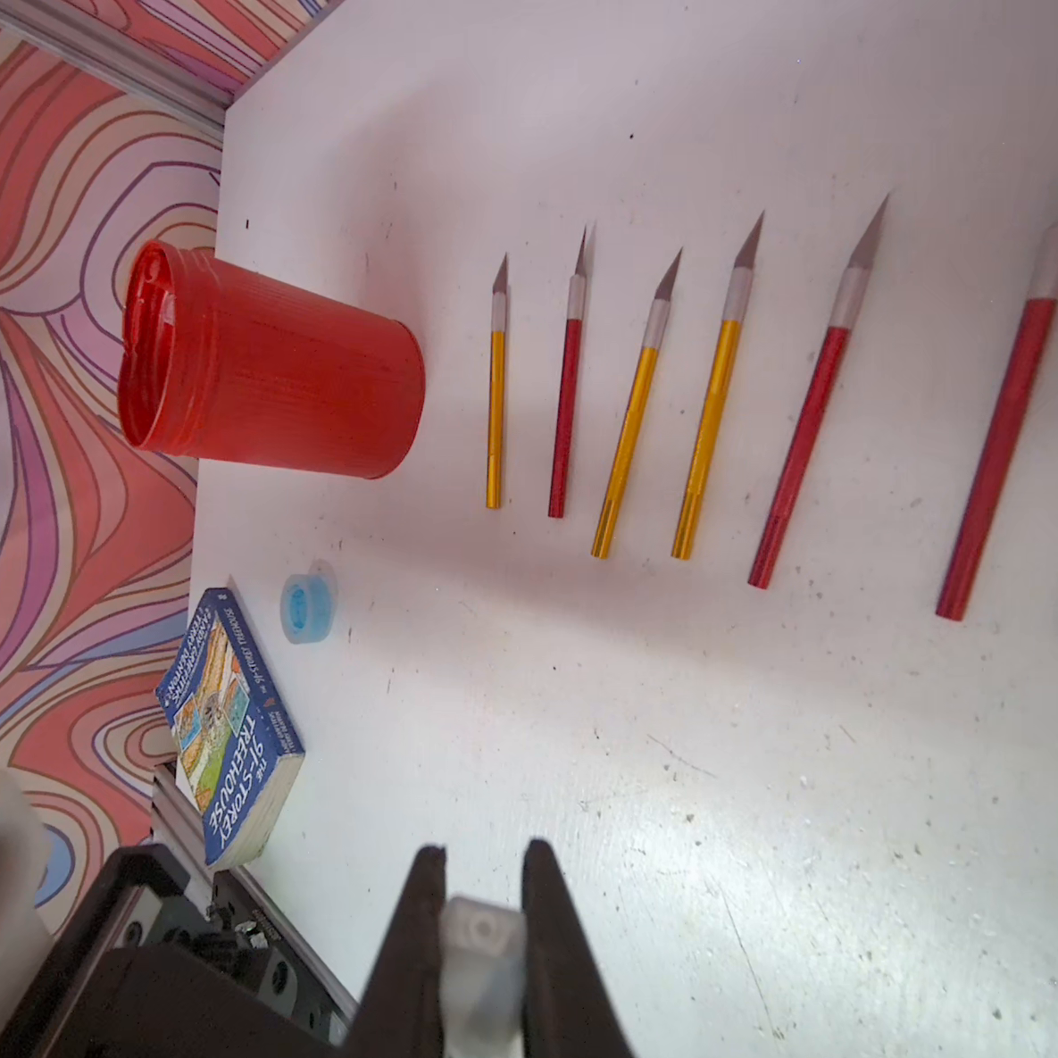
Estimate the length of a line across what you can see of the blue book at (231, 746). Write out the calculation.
True span ≈ 21.0 cm
Edge pixels: (187, 625), (266, 839)
Apparent span = √((266 − 187)² + (839 − 625)²) = 228 px
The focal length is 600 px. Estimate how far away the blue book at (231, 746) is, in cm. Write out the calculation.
Distance = focal length × true span / apparent span = 600 × 21.0 / 228 = 55.3 cm
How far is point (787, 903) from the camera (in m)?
0.231
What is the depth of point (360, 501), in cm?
44.6
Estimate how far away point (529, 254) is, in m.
0.337
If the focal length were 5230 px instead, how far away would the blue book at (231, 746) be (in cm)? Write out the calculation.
Distance = focal length × true span / apparent span = 5230 × 21.0 / 228 = 481.7 cm
